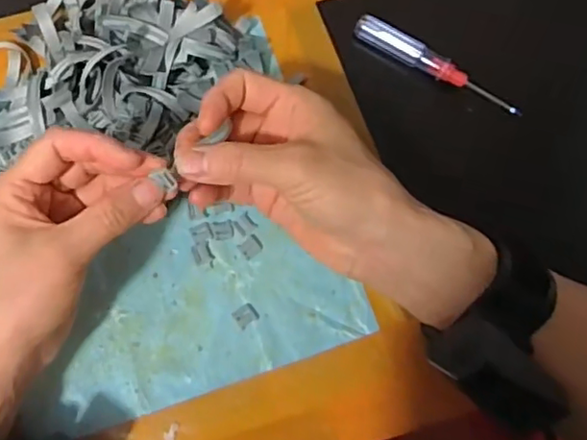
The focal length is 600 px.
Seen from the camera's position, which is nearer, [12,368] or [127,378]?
[12,368]

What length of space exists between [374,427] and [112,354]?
160mm

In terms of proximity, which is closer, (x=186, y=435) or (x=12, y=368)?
(x=12, y=368)

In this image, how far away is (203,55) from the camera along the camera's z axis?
0.382 meters

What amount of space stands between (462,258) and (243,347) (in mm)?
136

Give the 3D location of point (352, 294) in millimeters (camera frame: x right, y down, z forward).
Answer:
(34, 46, 378)

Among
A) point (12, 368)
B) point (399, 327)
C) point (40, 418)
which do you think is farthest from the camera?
point (399, 327)

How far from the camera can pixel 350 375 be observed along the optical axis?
370 mm

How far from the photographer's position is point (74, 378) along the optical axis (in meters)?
0.343

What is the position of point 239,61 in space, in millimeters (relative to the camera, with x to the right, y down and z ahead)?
(-36, -104, 388)

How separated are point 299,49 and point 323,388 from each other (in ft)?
0.736

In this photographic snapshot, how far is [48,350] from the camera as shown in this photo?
0.295 m

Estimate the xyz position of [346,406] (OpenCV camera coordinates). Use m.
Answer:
(0.030, 0.111, 0.365)

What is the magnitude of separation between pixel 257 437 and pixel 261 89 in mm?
199

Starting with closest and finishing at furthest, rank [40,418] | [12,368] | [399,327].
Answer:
[12,368], [40,418], [399,327]

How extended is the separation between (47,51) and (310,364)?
0.872 ft

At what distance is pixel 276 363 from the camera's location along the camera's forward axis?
36.1 cm

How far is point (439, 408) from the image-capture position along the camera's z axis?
0.359 meters

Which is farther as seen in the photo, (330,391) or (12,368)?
(330,391)

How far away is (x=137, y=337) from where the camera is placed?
1.165ft

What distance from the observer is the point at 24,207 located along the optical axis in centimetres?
27.9

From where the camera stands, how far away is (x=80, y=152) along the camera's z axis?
28.2cm

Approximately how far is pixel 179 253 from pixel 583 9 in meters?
0.421
